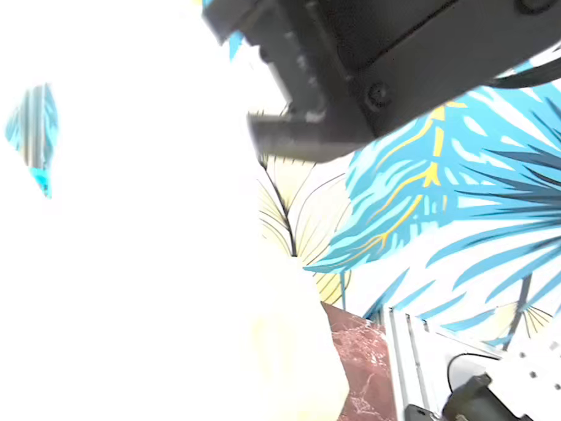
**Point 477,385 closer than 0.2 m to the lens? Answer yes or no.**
no

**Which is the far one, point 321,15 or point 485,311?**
point 485,311

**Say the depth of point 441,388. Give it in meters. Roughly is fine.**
0.69 m

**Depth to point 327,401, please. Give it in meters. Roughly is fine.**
0.44 m

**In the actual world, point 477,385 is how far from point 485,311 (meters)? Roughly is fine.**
0.36 m

